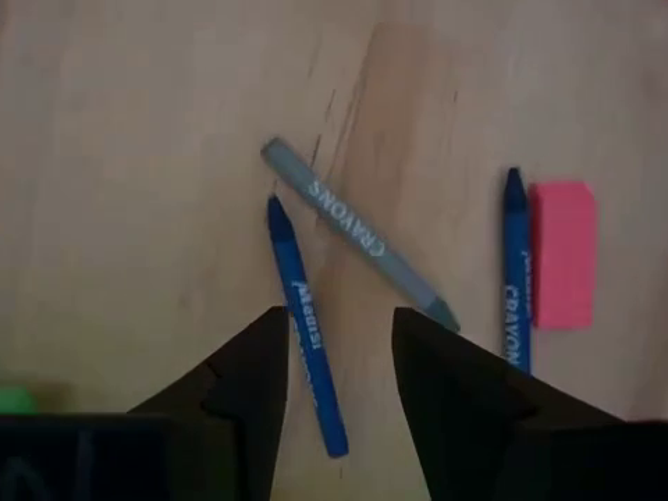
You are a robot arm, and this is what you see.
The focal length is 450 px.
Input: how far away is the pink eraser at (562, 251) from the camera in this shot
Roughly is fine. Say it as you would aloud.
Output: Sixteen centimetres.
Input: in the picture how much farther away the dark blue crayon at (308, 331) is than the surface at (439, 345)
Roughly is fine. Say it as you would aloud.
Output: Six centimetres.
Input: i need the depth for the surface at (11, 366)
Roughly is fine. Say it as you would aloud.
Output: Fourteen centimetres.
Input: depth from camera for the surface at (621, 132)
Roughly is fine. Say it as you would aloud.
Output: Sixteen centimetres.
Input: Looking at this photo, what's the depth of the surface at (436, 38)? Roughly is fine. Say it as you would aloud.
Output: Fifteen centimetres.
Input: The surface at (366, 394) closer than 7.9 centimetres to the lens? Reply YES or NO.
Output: NO.
